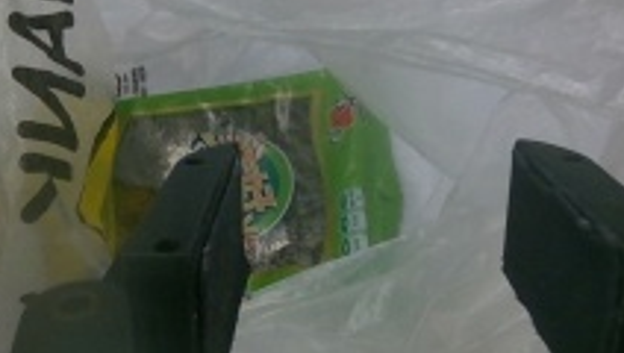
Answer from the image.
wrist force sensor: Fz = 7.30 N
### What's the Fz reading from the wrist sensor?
The Fz reading is 7.30 N.

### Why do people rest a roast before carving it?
Resting lets the juices settle back into the meat so fewer run out when it's cut.

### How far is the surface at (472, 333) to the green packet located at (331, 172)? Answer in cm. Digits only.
8.3

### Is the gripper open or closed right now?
The gripper is open.

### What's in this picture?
Two dark gripper fingers reach toward a printed packet with a green border, lying in a whitish translucent plastic bag that has large dark lettering on the left.

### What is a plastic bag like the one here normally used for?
It's normally used for carrying or holding items such as shopping.

